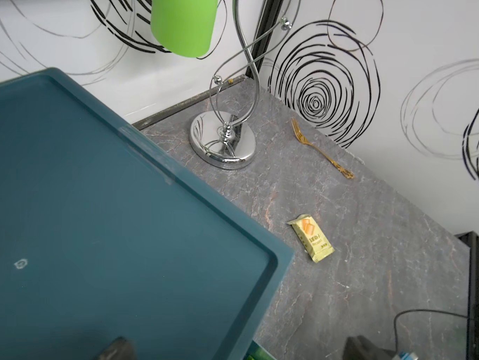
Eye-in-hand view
What's the approach-axis offset to the chrome stand seen at (221, 138) from the fingertips in cm? Use a full sentence.

The forward distance from the fingertips along the gripper's pointing direction to the chrome stand seen at (221, 138) is 44 cm.

Tell me if the chrome stand seen at (221, 138) is further right than the fingers.

No

